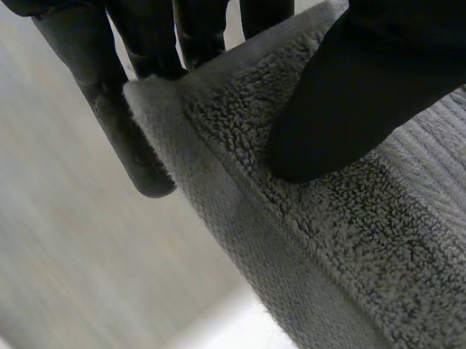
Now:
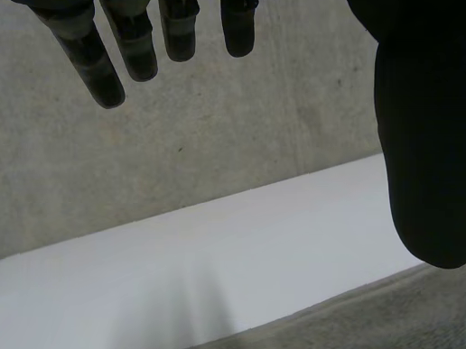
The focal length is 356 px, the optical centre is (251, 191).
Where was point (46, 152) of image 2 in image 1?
[124, 294]
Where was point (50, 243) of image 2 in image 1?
out of view
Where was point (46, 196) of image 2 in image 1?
[139, 335]
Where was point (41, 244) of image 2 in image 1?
out of view
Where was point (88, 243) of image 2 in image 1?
out of view
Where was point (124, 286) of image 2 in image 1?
out of view
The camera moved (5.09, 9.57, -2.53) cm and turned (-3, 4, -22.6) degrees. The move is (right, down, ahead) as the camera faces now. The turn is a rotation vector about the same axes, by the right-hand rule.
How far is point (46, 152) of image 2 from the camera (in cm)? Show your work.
Match in image 1: (124, 294)
Lens distortion: small
With the camera's turn undone = (124, 294) rotated by (3, -4, 22.6) degrees = (70, 215)
Shift in y = 215 - 152 = 63 px
Pixels from centre = 215 - 191 = 24 px
Depth = (focal length * move down - pixels from centre * move ahead) / shift = (356 * 9.57 - 24 * (-2.53)) / 63 = (3406.92 - (-60.72)) / 63 = 3467.64 / 63 = 55.0 cm
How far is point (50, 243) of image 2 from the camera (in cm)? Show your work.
Match in image 1: out of view, so can't triangulate
Depth by eye ≈ 57.6 cm
